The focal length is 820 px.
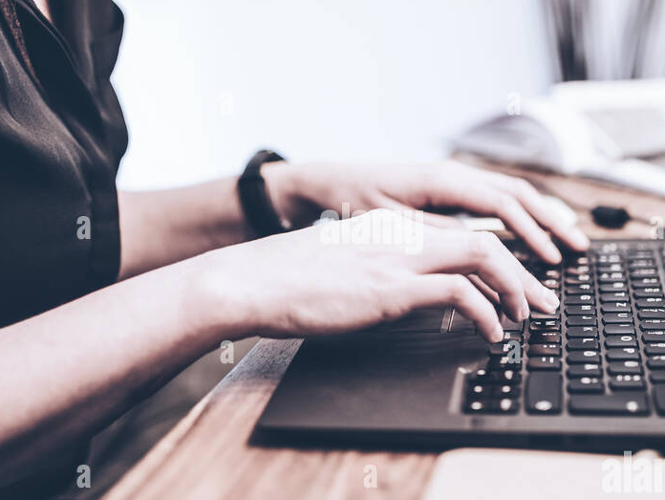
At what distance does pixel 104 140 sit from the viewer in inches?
29.4

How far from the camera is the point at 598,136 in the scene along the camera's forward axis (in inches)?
38.6

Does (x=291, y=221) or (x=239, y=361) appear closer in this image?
(x=239, y=361)

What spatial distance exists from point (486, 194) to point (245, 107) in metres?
1.13

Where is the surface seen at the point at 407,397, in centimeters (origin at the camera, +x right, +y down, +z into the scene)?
(4, 8, 44)

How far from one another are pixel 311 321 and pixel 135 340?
0.10 metres

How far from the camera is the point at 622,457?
39 centimetres

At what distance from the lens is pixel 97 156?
0.71 meters

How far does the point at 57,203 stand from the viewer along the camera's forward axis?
0.61m

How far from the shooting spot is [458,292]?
48cm

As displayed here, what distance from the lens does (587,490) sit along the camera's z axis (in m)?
0.36

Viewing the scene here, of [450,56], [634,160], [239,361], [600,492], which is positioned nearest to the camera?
[600,492]

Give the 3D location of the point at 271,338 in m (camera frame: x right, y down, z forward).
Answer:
(-0.04, 0.06, 0.53)

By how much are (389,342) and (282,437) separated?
113mm

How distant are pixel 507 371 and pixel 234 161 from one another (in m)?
1.37

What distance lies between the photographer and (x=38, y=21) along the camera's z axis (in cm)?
64

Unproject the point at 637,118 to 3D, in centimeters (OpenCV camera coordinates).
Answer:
(39, -17, 103)

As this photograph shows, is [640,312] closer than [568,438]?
No

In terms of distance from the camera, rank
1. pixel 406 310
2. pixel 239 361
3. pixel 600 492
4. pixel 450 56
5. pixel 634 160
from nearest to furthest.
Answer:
pixel 600 492, pixel 406 310, pixel 239 361, pixel 634 160, pixel 450 56

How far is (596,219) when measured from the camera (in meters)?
0.78

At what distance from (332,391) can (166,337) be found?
97 mm

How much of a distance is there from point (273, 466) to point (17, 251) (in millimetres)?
276

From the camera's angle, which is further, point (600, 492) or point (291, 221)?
point (291, 221)
